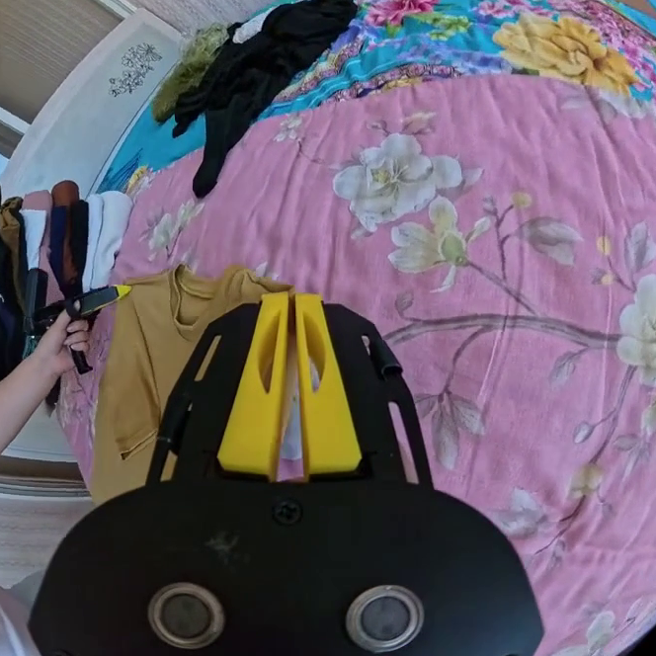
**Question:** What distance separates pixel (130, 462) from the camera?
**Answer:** 13.8in

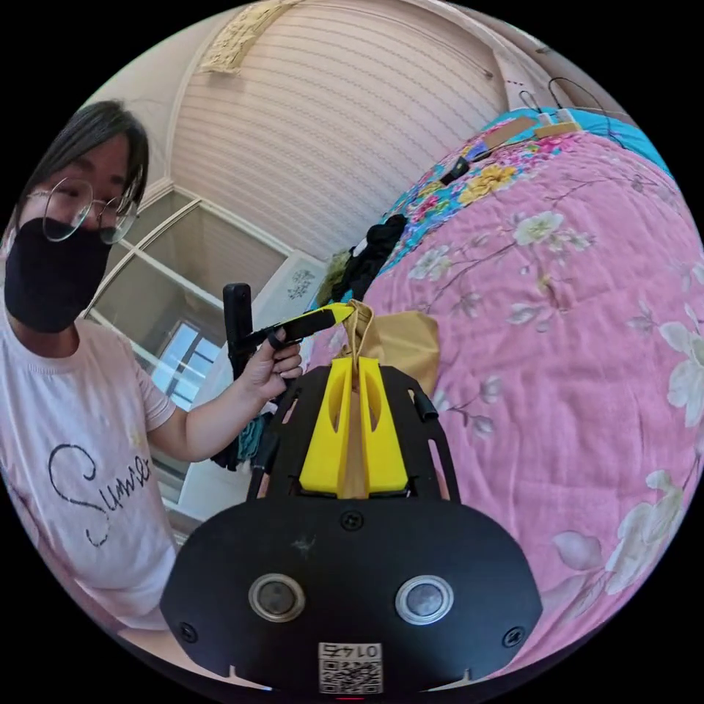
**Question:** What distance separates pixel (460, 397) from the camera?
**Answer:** 9.3in

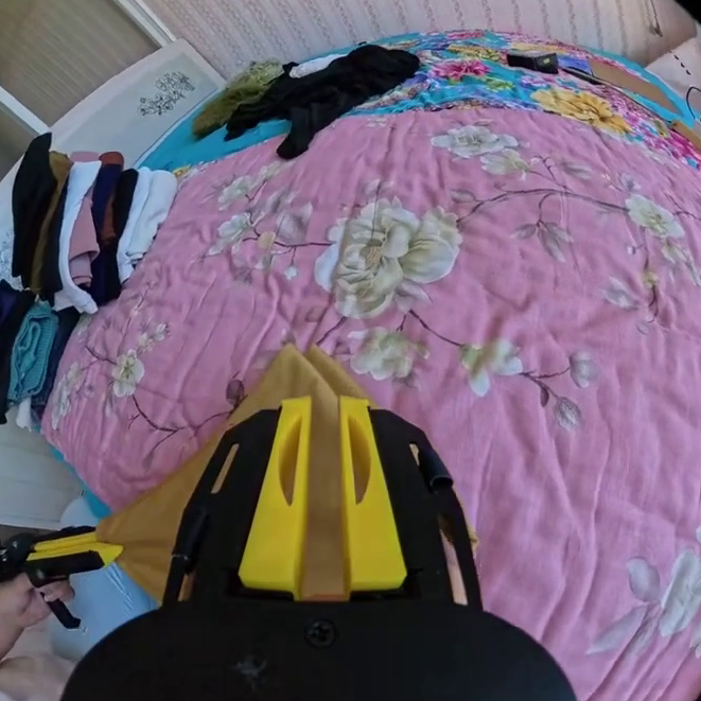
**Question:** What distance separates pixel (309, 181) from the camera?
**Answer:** 18.4in

